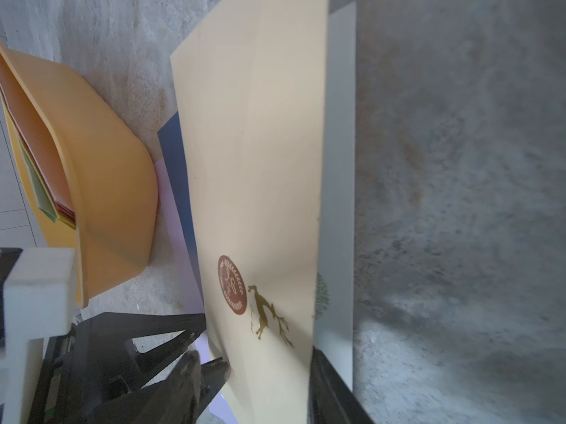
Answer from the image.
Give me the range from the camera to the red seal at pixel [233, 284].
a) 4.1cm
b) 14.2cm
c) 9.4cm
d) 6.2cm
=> b)
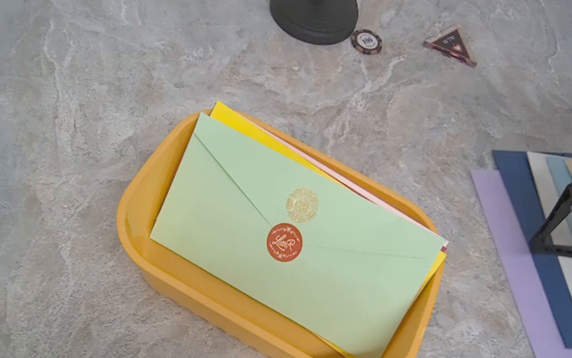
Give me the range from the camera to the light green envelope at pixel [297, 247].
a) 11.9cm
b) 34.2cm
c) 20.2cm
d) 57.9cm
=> b)
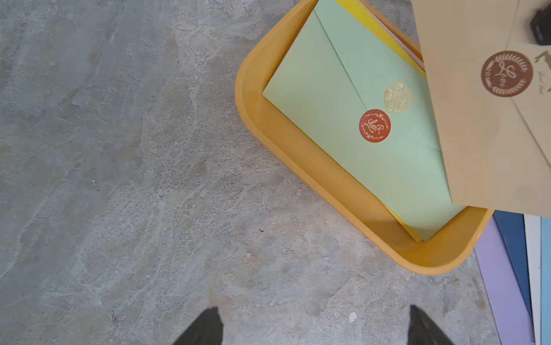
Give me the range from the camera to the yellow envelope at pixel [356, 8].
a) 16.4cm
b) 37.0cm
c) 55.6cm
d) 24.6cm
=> d)
